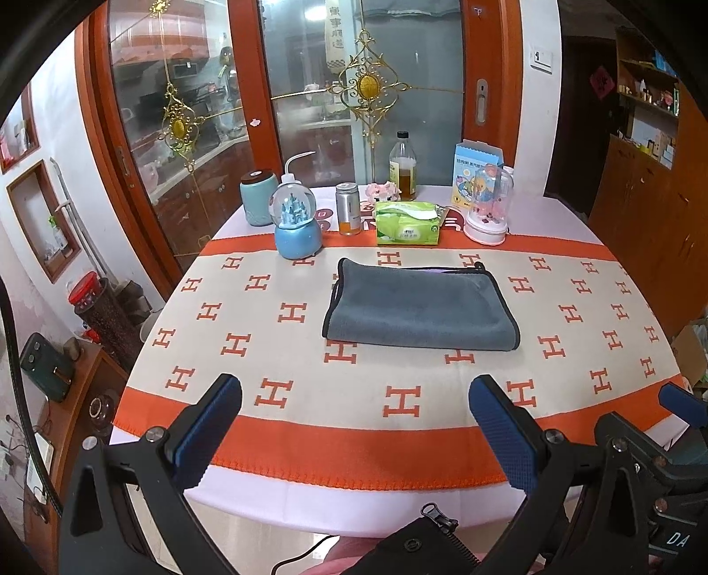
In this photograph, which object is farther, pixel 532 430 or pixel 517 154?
pixel 517 154

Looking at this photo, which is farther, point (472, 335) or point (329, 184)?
point (329, 184)

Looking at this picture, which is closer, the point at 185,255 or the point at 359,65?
the point at 359,65

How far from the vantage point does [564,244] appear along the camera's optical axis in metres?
0.559

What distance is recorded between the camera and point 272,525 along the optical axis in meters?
0.229

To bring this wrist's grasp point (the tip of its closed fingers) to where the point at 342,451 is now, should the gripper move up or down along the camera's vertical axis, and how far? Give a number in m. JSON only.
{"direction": "down", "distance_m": 0.146}

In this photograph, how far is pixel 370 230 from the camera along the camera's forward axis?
624 millimetres

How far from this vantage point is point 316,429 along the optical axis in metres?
0.311

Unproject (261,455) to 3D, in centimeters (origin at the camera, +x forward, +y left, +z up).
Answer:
(28.6, 11.3, -19.4)

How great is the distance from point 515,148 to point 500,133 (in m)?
0.075

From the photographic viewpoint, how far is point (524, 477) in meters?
0.060

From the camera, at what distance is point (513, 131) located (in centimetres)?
64.0

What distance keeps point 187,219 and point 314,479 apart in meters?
1.187

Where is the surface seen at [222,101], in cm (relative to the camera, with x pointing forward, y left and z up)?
(67.7, 44.9, 68.6)

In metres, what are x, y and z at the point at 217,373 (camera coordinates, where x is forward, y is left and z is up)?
(0.375, 0.209, -0.115)

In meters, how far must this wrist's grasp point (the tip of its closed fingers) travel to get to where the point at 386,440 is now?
0.217

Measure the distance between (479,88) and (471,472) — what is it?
946 mm

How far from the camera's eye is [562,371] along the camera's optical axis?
1.063ft

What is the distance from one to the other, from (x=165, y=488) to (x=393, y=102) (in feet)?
2.997

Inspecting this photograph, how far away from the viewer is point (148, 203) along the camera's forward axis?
92.8 centimetres

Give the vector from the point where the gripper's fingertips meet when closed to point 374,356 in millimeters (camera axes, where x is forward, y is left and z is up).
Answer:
(254, -31, -46)

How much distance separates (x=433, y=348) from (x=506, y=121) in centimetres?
77.1

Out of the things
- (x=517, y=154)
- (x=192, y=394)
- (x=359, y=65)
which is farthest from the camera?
(x=517, y=154)

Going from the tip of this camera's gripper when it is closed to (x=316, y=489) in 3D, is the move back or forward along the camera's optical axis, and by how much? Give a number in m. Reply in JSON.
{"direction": "forward", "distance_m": 0.126}

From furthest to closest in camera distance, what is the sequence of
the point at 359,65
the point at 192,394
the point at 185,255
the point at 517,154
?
the point at 185,255, the point at 517,154, the point at 359,65, the point at 192,394

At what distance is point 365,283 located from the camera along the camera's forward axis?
457mm

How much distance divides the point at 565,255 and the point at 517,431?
67.9cm
